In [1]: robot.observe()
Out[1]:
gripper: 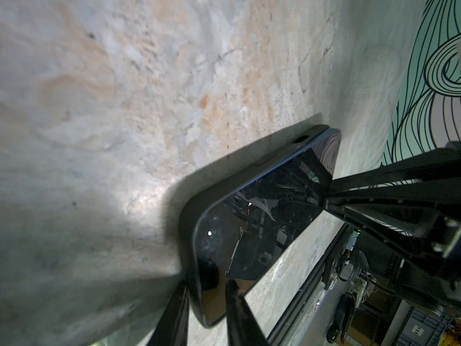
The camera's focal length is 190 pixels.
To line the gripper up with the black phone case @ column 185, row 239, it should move 7 mm left and 33 mm up.
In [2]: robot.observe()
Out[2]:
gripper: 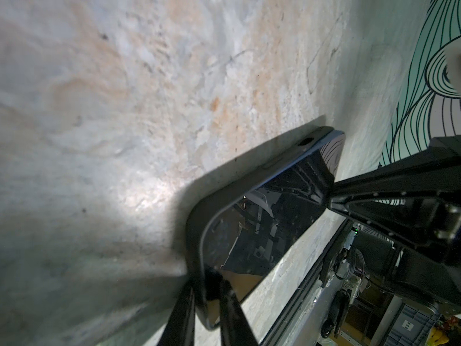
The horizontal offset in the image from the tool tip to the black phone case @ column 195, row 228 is 3 mm left.
